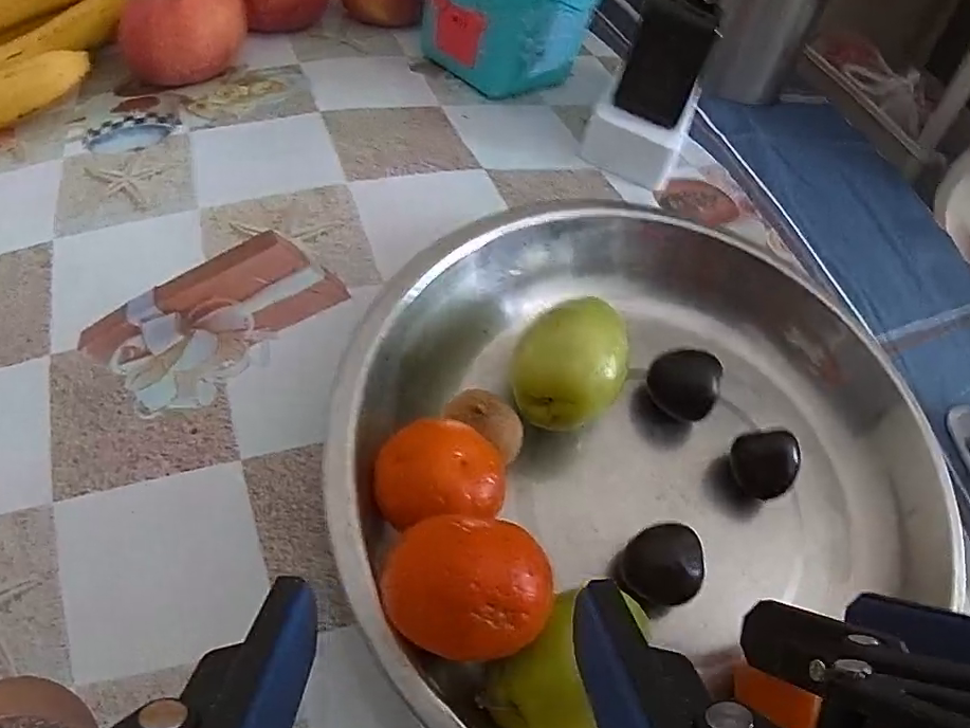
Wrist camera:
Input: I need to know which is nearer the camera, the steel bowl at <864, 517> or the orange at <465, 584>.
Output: The orange
